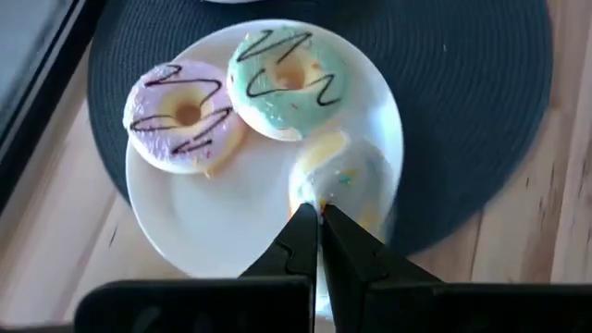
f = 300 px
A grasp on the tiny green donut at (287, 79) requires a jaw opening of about 7.6 cm.
